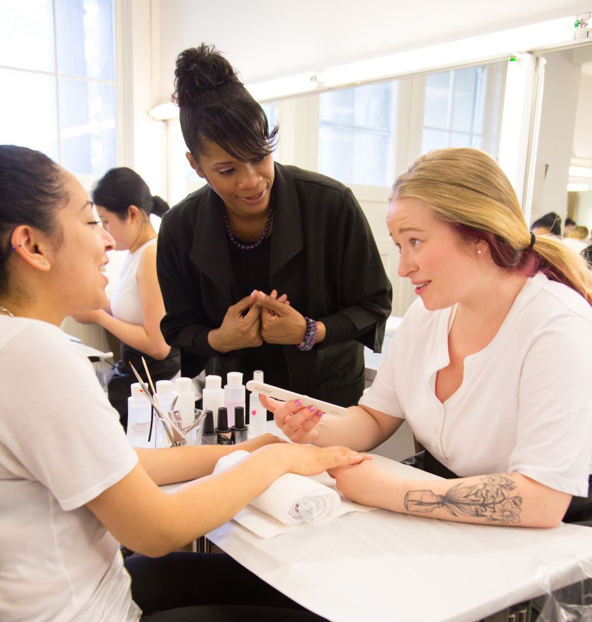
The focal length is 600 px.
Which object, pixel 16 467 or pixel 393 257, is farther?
pixel 393 257

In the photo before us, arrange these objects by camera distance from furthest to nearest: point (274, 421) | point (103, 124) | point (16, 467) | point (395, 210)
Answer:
1. point (103, 124)
2. point (274, 421)
3. point (395, 210)
4. point (16, 467)

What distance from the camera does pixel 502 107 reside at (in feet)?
6.66

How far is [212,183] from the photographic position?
152 centimetres

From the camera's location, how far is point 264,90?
2939mm

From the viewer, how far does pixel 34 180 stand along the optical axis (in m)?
0.89

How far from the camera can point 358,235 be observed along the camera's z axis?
1710mm

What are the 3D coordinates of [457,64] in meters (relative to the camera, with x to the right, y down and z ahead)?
(0.56, -0.86, 2.08)

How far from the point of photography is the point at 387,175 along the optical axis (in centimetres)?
265

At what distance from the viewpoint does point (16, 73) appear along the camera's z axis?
3.62 metres

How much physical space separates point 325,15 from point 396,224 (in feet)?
5.82

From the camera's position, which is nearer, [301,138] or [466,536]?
[466,536]

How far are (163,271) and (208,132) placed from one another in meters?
0.54

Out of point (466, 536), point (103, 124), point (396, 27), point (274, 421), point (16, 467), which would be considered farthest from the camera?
point (103, 124)

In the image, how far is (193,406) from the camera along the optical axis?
1.59 meters

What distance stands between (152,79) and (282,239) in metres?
2.88

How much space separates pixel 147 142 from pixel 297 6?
5.30ft

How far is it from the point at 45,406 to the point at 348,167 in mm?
2258

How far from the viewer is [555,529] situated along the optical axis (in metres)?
1.04

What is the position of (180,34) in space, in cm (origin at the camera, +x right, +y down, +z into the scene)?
(-73, -173, 374)

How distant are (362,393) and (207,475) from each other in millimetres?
813

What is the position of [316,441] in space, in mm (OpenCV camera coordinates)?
(46, 300, 1369)

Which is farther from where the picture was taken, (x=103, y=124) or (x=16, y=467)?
(x=103, y=124)
